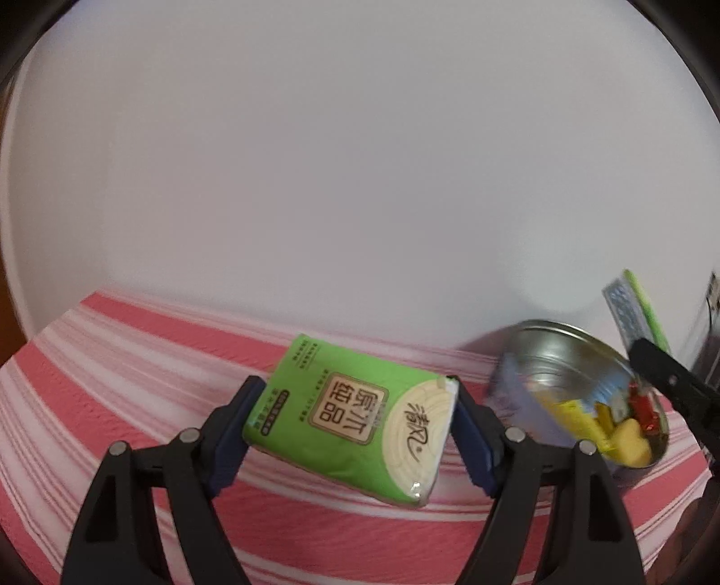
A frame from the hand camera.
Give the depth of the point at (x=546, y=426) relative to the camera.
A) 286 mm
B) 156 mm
B
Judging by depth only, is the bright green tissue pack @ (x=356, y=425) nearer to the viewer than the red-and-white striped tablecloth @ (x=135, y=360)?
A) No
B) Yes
B
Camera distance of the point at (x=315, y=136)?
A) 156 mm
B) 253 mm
B
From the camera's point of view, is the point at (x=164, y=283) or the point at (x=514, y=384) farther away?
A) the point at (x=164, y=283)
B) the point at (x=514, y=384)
A
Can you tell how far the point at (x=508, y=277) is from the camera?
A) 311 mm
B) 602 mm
A
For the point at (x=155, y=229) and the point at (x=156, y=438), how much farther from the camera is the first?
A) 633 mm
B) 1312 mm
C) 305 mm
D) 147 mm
D
